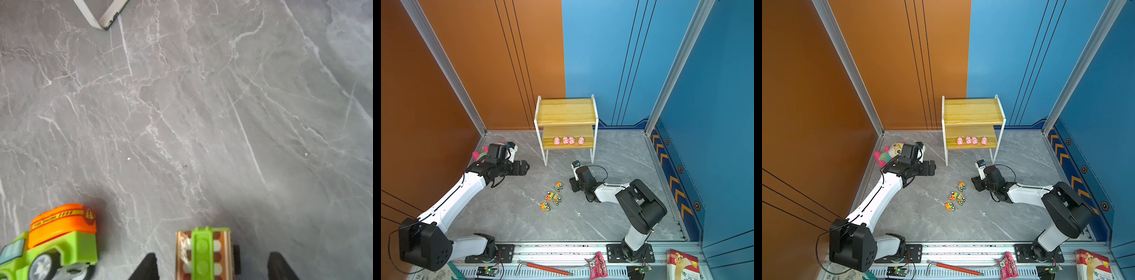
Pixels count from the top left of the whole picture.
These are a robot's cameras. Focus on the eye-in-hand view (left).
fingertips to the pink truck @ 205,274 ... 0.5 centimetres
